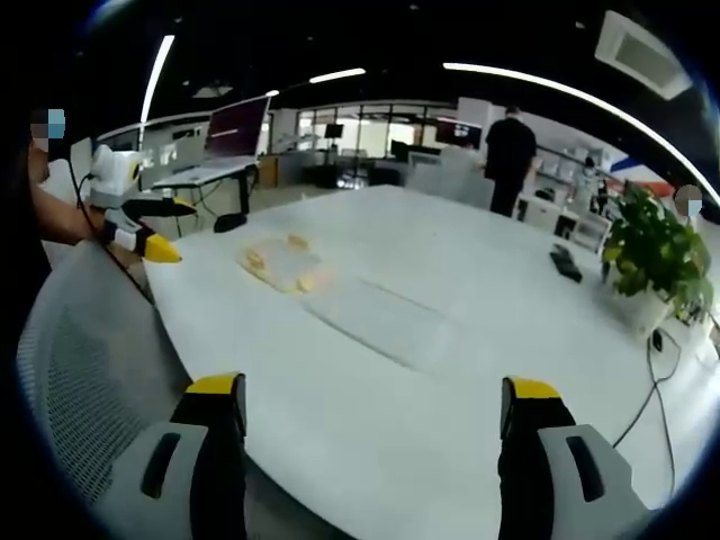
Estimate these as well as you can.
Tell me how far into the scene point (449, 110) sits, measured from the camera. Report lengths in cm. approximately 480.2 cm
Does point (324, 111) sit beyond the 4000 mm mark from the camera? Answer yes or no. yes
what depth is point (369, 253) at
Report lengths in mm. approximately 464 mm
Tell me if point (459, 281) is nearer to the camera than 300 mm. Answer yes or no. no
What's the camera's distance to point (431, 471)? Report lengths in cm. approximately 13.8 cm
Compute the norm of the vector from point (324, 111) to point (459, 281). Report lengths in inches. approximately 255.5 in
